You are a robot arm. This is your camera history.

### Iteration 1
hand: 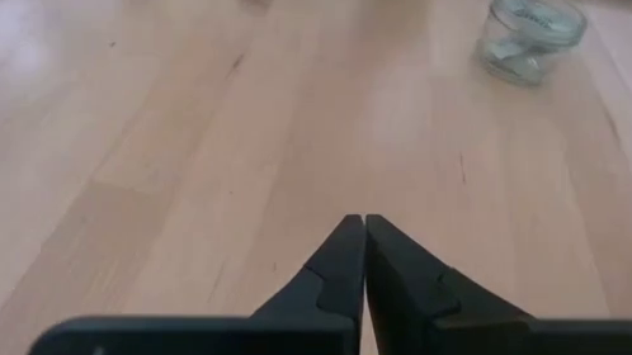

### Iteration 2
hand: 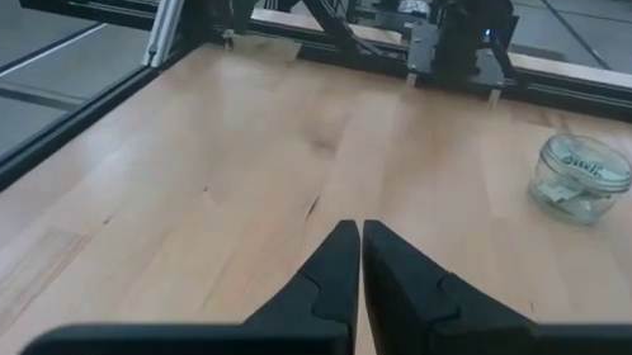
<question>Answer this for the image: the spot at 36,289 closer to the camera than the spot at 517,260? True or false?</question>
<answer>True</answer>
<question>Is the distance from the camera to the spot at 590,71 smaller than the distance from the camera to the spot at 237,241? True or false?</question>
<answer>False</answer>
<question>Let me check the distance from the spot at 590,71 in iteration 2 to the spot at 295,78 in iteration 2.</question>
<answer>Approximately 47.2 cm.</answer>
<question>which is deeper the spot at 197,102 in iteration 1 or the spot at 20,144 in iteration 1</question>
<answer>The spot at 197,102 in iteration 1 is more distant.</answer>
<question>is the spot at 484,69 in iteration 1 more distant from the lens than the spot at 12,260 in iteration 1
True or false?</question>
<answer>True</answer>
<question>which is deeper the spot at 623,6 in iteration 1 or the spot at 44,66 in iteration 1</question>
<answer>The spot at 623,6 in iteration 1 is further.</answer>
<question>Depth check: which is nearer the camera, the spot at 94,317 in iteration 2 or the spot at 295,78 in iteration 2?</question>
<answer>It's the spot at 94,317 in iteration 2.</answer>
